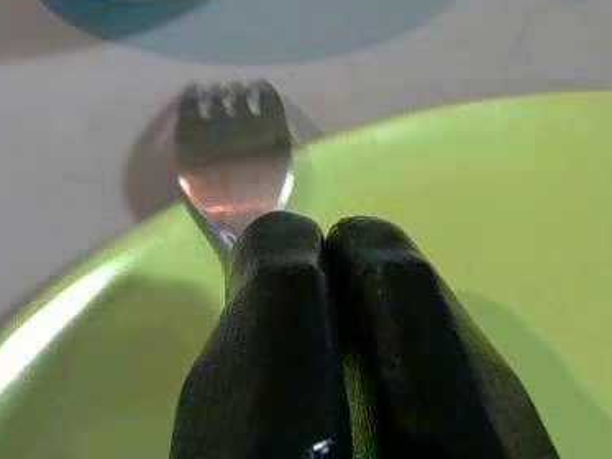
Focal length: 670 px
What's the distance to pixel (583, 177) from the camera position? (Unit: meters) about 0.142 meters
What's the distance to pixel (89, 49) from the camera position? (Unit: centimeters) about 18.1 centimeters
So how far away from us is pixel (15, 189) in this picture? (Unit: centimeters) about 15.4 centimeters
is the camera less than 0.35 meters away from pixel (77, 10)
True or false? true
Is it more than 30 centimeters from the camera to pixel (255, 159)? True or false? false
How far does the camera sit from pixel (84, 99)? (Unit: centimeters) about 17.1 centimeters
